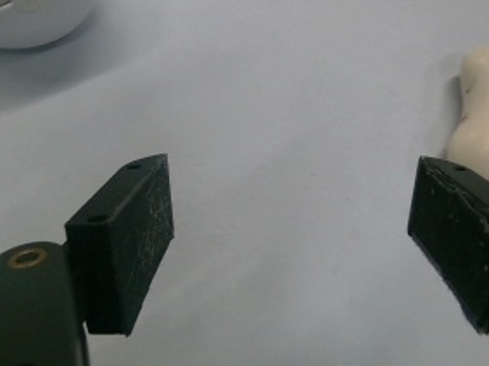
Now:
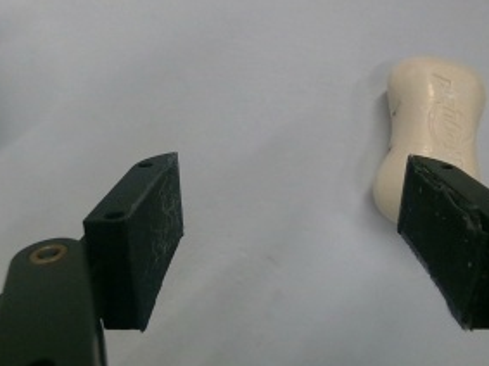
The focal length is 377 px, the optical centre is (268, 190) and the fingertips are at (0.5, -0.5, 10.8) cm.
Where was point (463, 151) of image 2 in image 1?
out of view
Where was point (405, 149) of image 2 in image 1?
[480, 117]
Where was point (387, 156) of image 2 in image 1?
[462, 123]
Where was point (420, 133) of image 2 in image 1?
out of view
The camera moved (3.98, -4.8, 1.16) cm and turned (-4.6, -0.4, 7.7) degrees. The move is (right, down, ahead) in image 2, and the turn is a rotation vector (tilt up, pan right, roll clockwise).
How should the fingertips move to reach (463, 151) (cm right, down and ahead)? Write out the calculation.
Same point in image 1: out of view, so can't triangulate
Depth by eye: about 17.0 cm
Right of the camera = (x - centre x) * depth / focal length = (463 - 268) * 17.0 / 377 = 8.8 cm
Down from the camera = (y - centre y) * depth / focal length = (151 - 190) * 17.0 / 377 = -1.8 cm
From the fingertips = (right, down, depth) - fingertips = (8.8, -1.8, 17.0) - (0.5, -0.5, 10.8) = (8.3, -1.3, 6.2) cm
Between the fingers? no
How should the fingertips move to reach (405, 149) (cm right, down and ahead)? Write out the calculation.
Same point in image 1: (480, 117)
Lens distortion: small
Corrected for the turn = (480, 117) rotated by (4.6, 0.4, -7.7) degrees = (474, 56)
Disparity in y = 56 - 149 = -93 px
Pixels from centre = 56 - 190 = -134 px
Depth = (focal length * move down - pixels from centre * move ahead) / disparity = (377 * (-4.8) - (-134) * 1.16) / (-93) = (-1809.6 - (-155.44)) / (-93) = -1654.16 / (-93) = 17.8 cm
Right of the camera = (x - centre x) * depth / focal length = (405 - 268) * 17.8 / 377 = 6.5 cm
Down from the camera = (y - centre y) * depth / focal length = (149 - 190) * 17.8 / 377 = -1.9 cm
From the fingertips = (right, down, depth) - fingertips = (6.5, -1.9, 17.8) - (0.5, -0.5, 10.8) = (6.0, -1.4, 7.0) cm
Between the fingers? no
